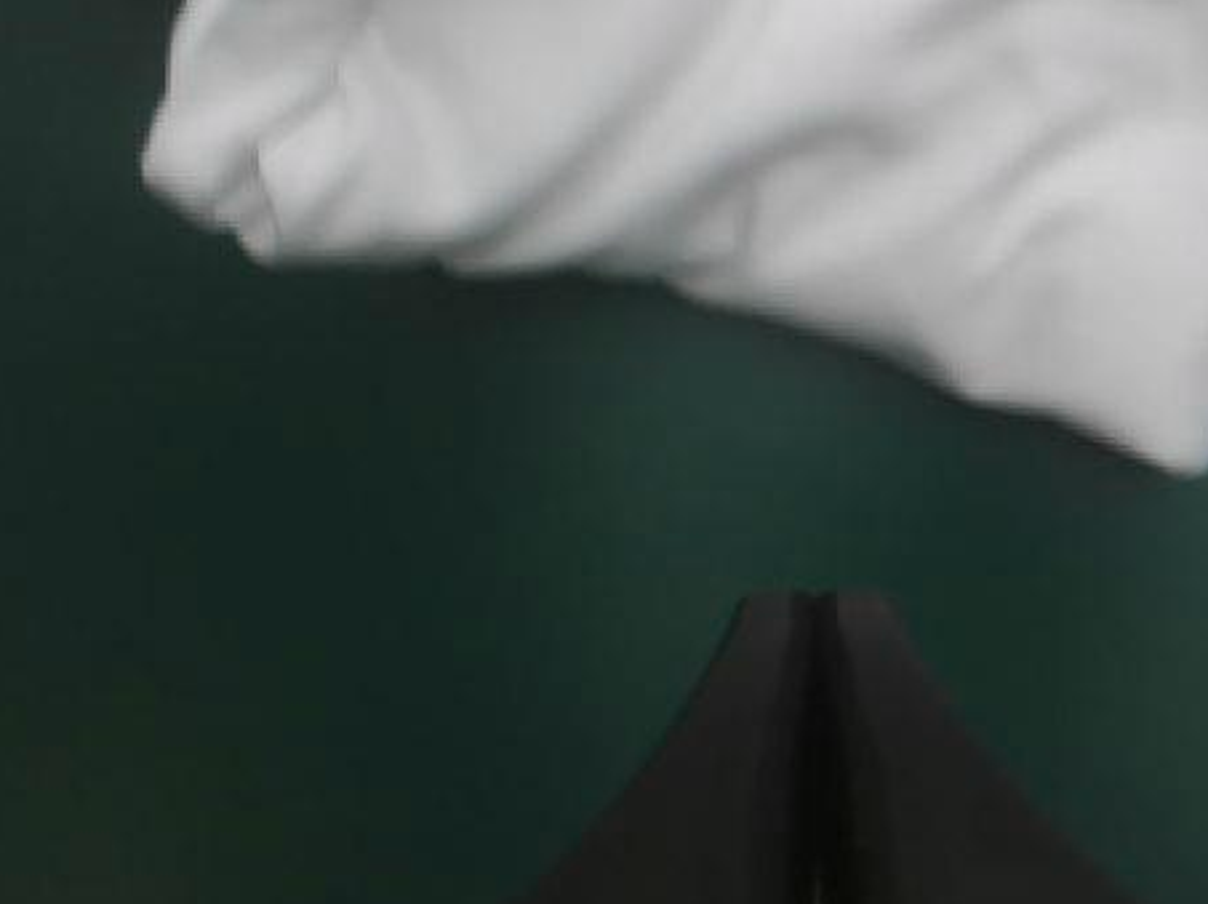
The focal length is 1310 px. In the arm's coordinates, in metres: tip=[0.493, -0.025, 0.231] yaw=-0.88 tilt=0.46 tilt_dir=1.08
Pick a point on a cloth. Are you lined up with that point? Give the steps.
Cloth: at (1094, 57)
Where the gripper would land: (928, 549)
Offset right in the image ≈ 0.031 m
Offset up in the image ≈ 0.097 m
Image right, in the arm's axes = (cos(yaw), sin(yaw)) = (cos(-0.88), sin(-0.88)) = (0.637, -0.771)
Image up, in the arm's axes = (-sin(yaw), cos(yaw)) = (0.771, 0.637)
Move = offset right × image right + offset up × image up = 0.031 × (0.637, -0.771) + 0.097 × (0.771, 0.637) = (0.095, 0.038) m
New position = tip + move = (0.493, -0.025) + (0.095, 0.038) = (0.588, 0.013) m
Length of the move = √(0.095² + 0.038²) = 0.102 m
Lined up (within 0.02 m)? 0.102 ≥ 0.02, so no
